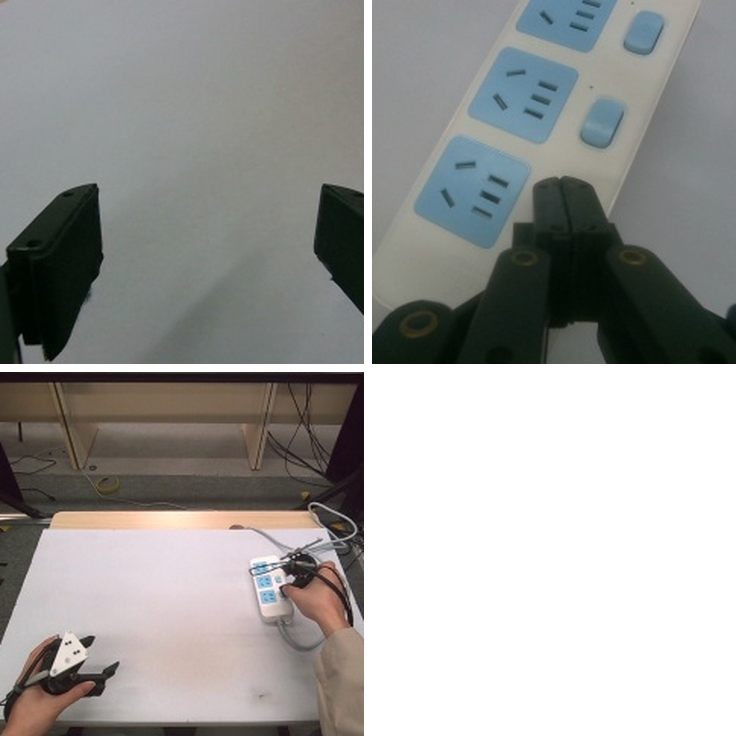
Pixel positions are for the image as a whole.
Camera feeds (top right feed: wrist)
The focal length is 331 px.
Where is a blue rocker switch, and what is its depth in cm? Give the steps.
Location: (603, 122)
Endpoints: (588, 116), (617, 128)
Size in the image = sqrt((617 - 588)^2 + (128 - 116)^2) = 31 px
Physical size: about 1.2 cm
Distance from the camera = focal length * physical size / size in the image = 331 * 1.2 / 31 = 12.8 cm
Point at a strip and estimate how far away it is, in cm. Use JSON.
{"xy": [438, 250], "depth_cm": 11.7}
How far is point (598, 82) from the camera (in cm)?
12.7
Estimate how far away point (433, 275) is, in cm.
11.5
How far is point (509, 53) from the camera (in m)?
0.134
